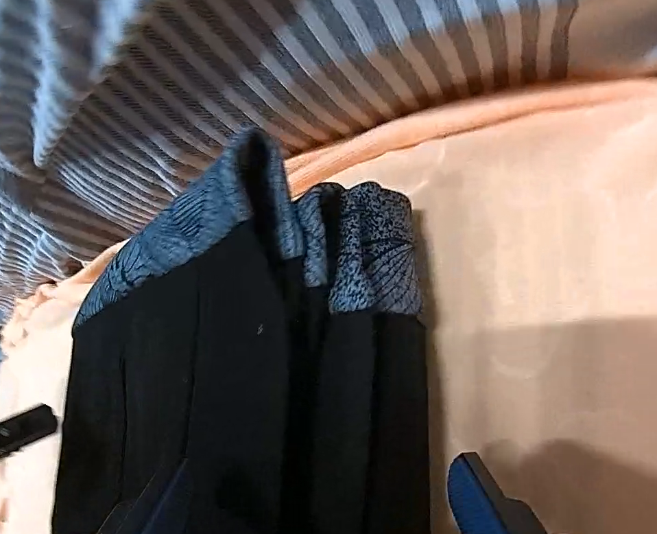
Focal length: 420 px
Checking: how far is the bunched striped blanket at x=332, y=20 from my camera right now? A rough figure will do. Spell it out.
six inches

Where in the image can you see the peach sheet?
x=640, y=295

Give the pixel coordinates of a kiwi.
not in the image

